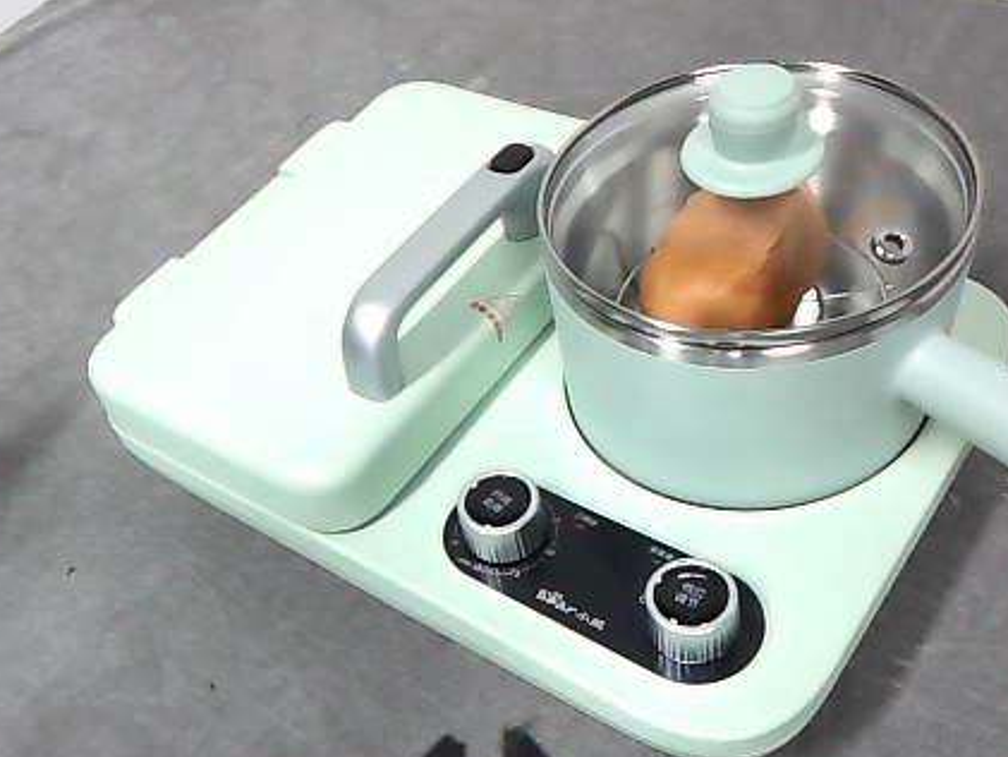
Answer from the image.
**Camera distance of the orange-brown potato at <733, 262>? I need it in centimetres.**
Around 39.2 cm.

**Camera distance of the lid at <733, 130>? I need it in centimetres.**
Around 36.1 cm.

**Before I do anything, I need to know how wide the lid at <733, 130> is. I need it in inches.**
My estimate is 3.9 in.

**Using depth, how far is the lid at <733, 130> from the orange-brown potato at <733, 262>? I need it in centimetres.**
~4.8 cm

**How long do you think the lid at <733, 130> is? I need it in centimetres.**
About 15.4 cm.

